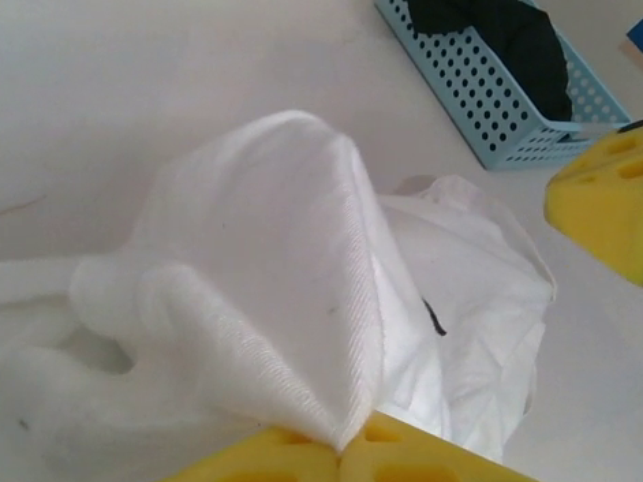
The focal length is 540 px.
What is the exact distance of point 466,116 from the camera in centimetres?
56.1

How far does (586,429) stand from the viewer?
41.2 cm

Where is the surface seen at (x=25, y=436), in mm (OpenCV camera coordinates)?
(-127, 84, 231)

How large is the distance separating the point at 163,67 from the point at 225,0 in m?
0.132

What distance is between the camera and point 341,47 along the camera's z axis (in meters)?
0.553

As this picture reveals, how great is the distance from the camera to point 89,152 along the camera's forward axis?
0.333 meters

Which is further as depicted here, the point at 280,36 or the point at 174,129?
the point at 280,36

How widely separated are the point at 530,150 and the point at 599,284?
15.4cm

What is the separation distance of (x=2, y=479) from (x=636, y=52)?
2.481 feet

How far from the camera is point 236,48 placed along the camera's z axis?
46.4cm

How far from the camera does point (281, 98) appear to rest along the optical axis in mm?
455

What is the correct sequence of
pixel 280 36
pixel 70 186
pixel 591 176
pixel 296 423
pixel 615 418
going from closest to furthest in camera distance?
pixel 296 423, pixel 591 176, pixel 70 186, pixel 615 418, pixel 280 36

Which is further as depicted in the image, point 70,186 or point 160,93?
point 160,93

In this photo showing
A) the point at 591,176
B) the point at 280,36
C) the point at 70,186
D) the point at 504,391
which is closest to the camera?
the point at 591,176

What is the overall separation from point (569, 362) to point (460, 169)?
0.206 meters

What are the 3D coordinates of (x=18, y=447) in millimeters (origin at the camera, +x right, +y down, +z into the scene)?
(-129, 88, 230)

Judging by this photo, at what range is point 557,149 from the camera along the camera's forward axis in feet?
1.895

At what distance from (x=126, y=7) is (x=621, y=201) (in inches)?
15.75

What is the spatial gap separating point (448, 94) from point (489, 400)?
1.136 ft

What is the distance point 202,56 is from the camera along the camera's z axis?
1.430ft

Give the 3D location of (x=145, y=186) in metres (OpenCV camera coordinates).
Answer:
(-0.111, -0.034, 0.340)

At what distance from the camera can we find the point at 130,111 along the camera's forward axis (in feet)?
1.204

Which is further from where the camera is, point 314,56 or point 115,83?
point 314,56
